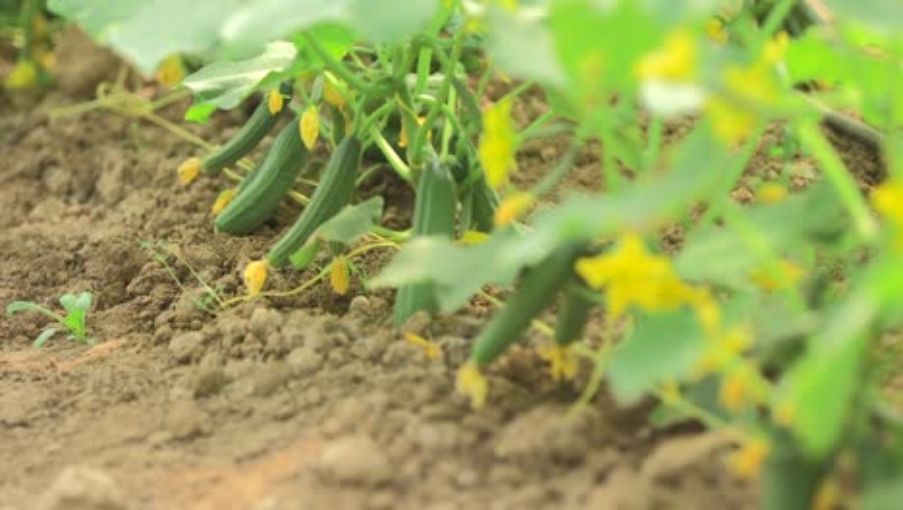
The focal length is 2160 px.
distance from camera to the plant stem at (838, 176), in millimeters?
1164mm
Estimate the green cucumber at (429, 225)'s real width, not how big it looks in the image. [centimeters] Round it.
3cm
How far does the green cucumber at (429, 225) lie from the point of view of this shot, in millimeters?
1466mm
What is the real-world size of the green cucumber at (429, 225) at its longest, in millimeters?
113mm
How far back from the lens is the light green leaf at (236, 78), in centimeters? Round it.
160cm
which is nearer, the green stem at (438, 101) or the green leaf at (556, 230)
the green leaf
